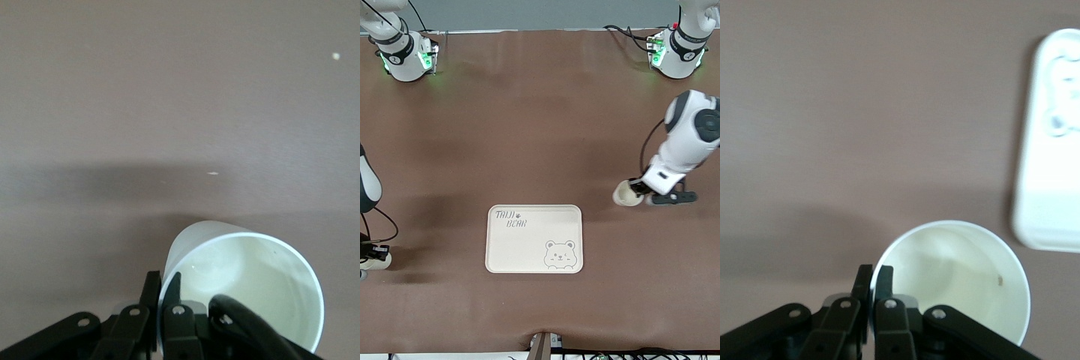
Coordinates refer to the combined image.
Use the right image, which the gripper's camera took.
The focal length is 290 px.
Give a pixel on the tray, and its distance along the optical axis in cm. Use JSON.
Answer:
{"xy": [1075, 150], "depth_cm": 30.8}

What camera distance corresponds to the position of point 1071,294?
1.049 feet

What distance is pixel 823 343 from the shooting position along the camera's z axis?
0.286ft

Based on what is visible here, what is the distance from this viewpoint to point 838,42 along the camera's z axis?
265 millimetres

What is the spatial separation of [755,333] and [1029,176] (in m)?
0.279

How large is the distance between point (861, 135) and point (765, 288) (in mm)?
170

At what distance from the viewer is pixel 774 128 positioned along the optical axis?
26.0cm

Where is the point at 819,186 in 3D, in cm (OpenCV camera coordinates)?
(-7.5, 0.6, 27.0)

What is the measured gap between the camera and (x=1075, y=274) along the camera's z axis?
0.319 m

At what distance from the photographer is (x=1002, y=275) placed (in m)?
0.168

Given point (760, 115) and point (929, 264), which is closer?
point (929, 264)

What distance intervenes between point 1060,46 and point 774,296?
0.373 meters

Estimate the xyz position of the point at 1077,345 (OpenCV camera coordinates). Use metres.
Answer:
(0.198, 0.186, 0.325)

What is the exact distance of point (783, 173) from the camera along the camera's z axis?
0.865 ft

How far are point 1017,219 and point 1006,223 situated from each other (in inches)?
0.46

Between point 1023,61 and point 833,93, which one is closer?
point 833,93

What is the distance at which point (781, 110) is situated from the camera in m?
0.260
